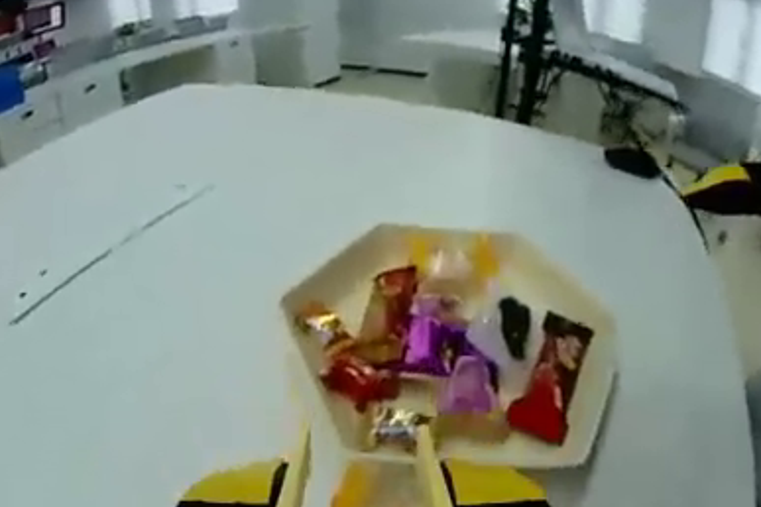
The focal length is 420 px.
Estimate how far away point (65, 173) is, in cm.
54.2
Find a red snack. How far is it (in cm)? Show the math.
Position in the image: (351, 376)
Edge pixels: (332, 360), (385, 400)
Apparent size = √((385 - 332)² + (400 - 360)²) = 66 px
Actual size ≈ 3.7 cm
Distance = focal length · actual size / apparent size = 420 · 3.7 / 66 = 23.5 cm
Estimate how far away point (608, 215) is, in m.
0.421
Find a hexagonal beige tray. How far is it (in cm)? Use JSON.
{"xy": [529, 278], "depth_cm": 30.1}
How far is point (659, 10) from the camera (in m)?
2.600
